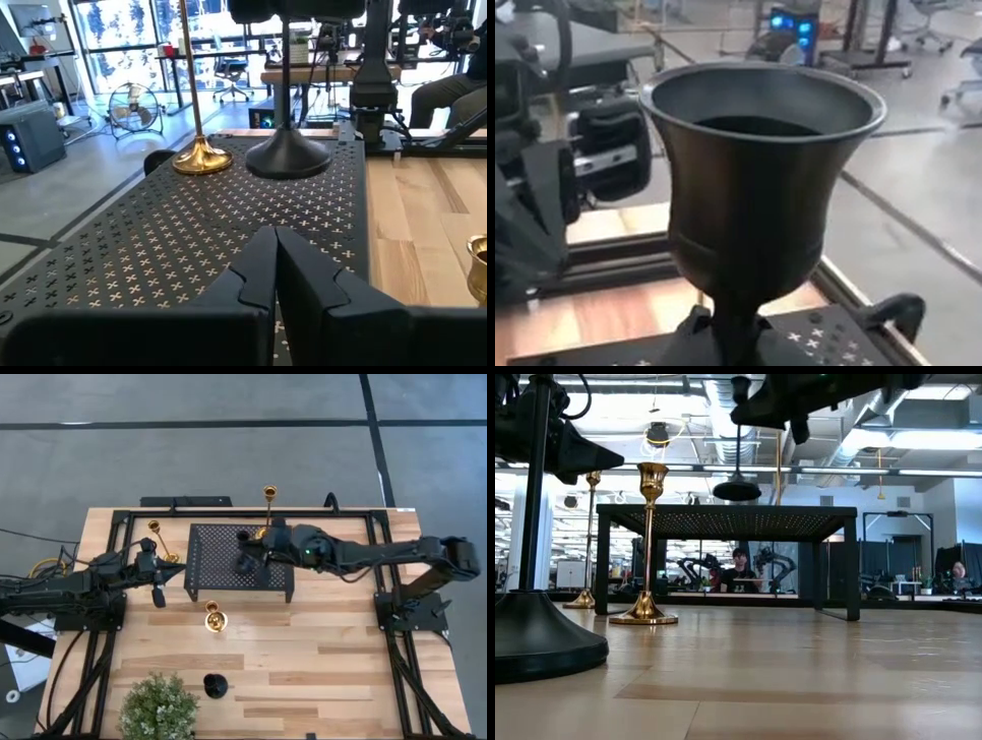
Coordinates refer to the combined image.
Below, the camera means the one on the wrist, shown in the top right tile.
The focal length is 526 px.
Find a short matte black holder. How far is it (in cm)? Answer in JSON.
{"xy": [761, 165], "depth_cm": 7.7}
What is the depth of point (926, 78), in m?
4.518
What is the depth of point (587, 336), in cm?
51.0
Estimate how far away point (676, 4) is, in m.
5.305
